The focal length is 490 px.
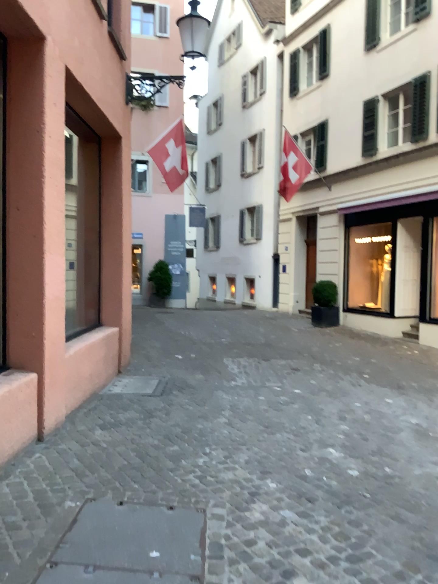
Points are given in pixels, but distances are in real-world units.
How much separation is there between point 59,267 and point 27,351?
77cm

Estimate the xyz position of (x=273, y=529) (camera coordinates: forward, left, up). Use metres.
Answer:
(2.67, -0.31, -1.34)

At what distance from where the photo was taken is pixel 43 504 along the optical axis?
273 cm

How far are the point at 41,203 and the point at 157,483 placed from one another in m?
2.31

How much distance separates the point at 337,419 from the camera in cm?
486

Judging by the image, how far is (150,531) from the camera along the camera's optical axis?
2.54 meters

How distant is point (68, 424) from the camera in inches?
164

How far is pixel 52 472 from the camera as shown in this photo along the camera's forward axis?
3164mm

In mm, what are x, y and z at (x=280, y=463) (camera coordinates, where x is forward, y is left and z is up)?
(3650, -468, -1330)

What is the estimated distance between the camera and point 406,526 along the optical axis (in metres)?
2.83

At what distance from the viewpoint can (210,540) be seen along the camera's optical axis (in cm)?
250

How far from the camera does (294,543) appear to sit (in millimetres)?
2551

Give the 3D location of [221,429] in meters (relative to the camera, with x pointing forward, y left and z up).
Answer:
(4.34, -0.03, -1.28)

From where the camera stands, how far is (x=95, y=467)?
3299mm

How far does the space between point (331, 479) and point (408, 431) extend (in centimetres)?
168

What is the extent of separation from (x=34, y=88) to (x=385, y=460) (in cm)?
406
